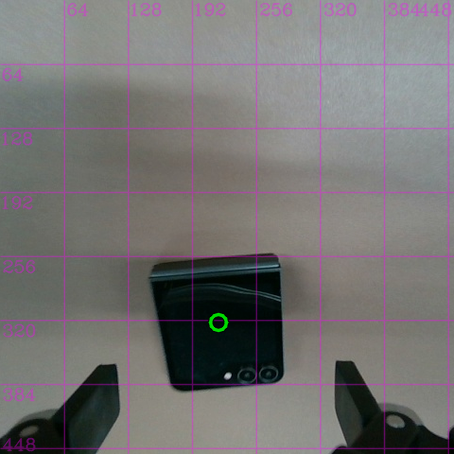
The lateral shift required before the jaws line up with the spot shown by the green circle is 0.009 m left.
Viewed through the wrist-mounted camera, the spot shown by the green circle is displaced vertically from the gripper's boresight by 0.005 m up.
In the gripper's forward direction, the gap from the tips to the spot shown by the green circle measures 0.049 m.
